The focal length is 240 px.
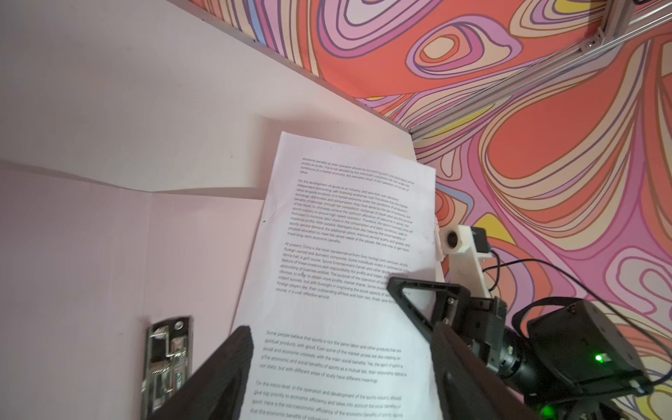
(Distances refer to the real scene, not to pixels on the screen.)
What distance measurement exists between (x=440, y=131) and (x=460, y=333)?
646mm

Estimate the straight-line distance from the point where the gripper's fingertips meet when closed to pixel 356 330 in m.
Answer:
0.165

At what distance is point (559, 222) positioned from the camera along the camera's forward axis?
0.551m

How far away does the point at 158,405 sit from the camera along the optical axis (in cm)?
18.4

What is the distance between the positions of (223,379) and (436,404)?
26.0cm

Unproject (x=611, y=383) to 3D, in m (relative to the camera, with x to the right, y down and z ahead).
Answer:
(0.255, 0.155, 0.218)

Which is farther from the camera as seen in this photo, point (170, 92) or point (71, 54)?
point (170, 92)

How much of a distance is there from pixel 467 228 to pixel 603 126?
51.3 centimetres

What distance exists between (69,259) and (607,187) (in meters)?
0.844

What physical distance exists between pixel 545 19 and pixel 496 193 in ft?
1.179

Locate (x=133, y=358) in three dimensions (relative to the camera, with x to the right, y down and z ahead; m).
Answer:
(-0.159, 0.110, 0.181)

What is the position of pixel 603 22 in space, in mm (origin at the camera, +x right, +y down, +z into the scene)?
(532, -345, 470)

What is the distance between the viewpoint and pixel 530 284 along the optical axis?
583mm

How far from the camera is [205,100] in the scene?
27.4 centimetres

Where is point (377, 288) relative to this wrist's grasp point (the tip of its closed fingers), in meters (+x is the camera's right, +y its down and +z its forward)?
(0.044, 0.034, 0.164)

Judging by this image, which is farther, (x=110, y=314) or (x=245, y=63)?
(x=245, y=63)

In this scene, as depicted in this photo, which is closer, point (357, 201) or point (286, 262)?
point (286, 262)

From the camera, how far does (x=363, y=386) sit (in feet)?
0.758

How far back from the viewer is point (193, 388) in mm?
63

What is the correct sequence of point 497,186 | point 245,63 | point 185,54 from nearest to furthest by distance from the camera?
point 185,54 < point 245,63 < point 497,186

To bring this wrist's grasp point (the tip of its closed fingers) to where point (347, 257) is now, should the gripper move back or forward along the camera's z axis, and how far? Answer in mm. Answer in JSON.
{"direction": "forward", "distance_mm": 169}

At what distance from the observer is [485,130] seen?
66.3cm

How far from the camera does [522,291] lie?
0.595 meters

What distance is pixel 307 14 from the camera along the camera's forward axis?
361mm

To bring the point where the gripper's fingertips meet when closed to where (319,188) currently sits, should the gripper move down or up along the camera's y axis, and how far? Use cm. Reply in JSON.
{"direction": "up", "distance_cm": 7.1}

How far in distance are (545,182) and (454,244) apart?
0.461 m

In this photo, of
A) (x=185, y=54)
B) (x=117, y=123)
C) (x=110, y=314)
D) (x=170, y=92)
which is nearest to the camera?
(x=110, y=314)
